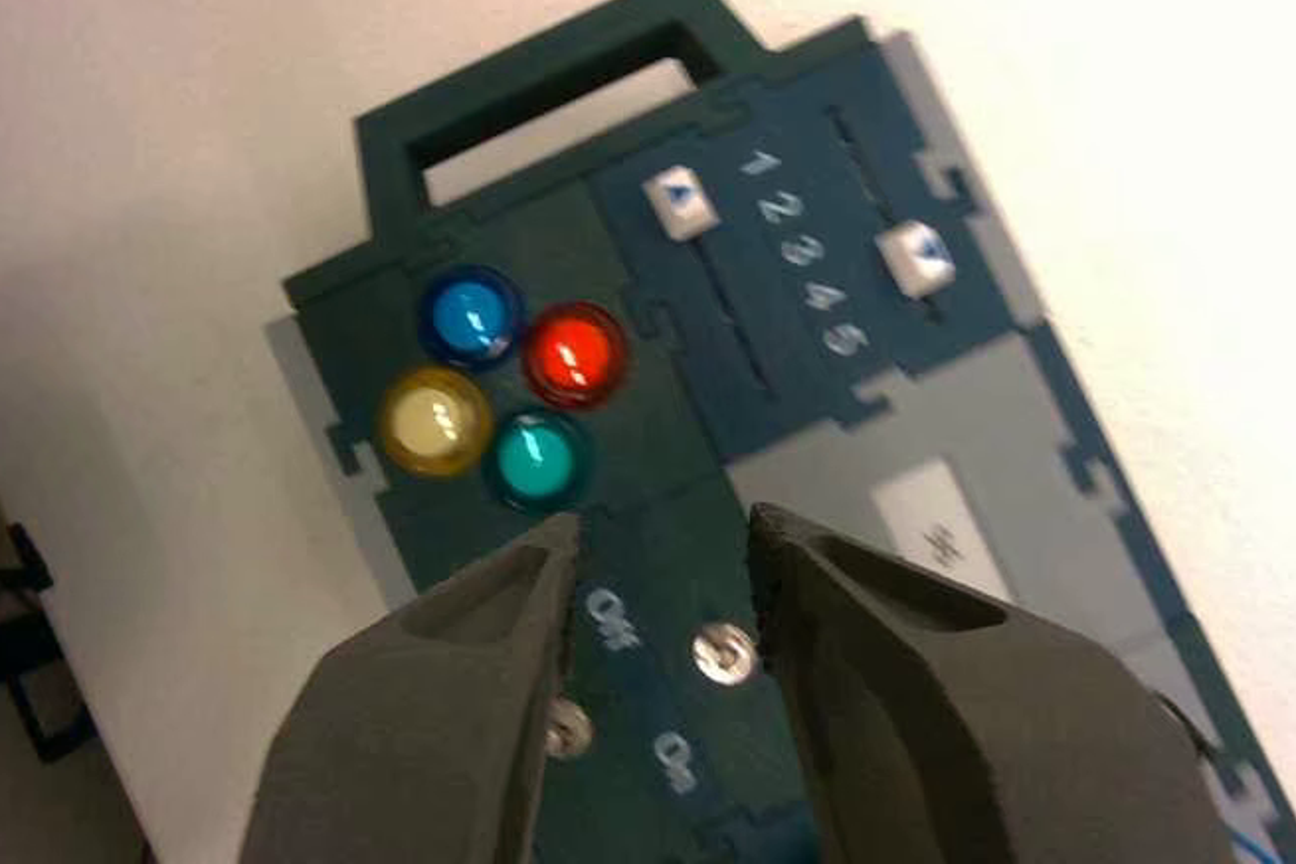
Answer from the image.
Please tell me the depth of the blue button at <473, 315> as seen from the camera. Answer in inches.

Somewhere near 9.8 inches.

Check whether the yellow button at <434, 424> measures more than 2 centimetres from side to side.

Yep.

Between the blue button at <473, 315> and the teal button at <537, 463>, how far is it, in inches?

roughly 1.9 inches

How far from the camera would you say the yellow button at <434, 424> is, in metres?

Around 0.249 metres.

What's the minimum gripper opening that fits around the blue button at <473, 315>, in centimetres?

Approximately 3.1 centimetres.

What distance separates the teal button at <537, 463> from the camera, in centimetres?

Depth: 24.8 centimetres.

